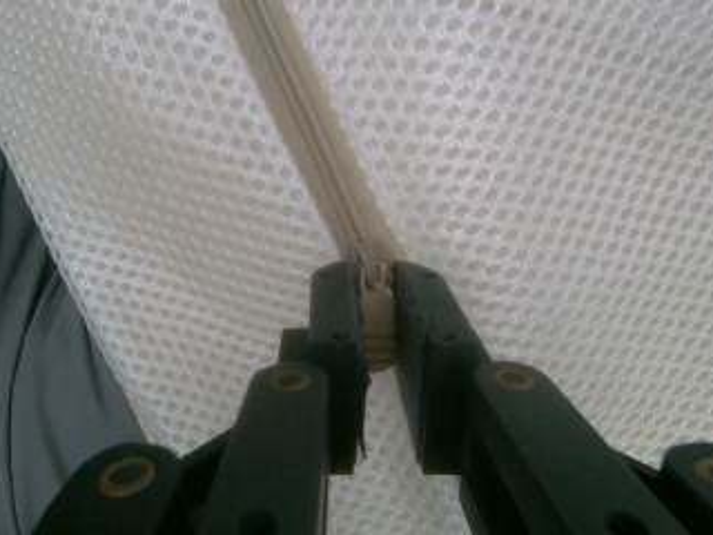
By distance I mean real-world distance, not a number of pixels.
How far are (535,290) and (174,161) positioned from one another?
9.3 cm

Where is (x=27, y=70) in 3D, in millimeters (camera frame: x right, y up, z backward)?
(-81, 49, -114)

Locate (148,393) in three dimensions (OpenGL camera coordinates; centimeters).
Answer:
(-5.6, -3.4, -12.7)

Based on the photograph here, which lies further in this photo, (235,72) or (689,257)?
(689,257)

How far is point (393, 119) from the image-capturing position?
0.387ft

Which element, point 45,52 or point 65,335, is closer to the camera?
point 45,52

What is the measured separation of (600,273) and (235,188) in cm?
9.5

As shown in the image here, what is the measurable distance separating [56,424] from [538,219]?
191 mm

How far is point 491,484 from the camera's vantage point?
0.065 metres

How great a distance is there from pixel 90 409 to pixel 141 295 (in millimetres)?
92

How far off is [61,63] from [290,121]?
6.5 cm

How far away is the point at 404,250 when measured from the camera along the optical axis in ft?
0.381

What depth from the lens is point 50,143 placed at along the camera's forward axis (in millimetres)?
118

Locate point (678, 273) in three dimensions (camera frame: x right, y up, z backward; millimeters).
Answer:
(84, -1, -131)

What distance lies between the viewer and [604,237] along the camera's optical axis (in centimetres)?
12.8

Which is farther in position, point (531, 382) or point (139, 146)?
point (139, 146)

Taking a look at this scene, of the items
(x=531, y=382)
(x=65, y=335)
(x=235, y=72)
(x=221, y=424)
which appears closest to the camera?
(x=531, y=382)

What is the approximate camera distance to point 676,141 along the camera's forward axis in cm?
12.8

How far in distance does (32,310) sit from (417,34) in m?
0.193

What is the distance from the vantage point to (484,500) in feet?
0.217

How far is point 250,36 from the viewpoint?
0.093 m

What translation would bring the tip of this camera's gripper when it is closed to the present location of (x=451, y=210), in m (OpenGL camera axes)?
(0.022, 0.021, -0.010)

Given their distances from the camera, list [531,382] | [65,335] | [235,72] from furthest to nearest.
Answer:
1. [65,335]
2. [235,72]
3. [531,382]

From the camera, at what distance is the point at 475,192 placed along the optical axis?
0.403 feet

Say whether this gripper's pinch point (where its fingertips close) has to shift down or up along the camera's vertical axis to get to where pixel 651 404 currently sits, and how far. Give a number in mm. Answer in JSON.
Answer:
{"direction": "down", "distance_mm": 31}

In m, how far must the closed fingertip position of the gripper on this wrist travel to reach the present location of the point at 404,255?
0.013

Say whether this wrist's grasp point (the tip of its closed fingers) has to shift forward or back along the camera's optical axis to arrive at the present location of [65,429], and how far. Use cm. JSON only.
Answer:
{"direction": "forward", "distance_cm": 7.2}
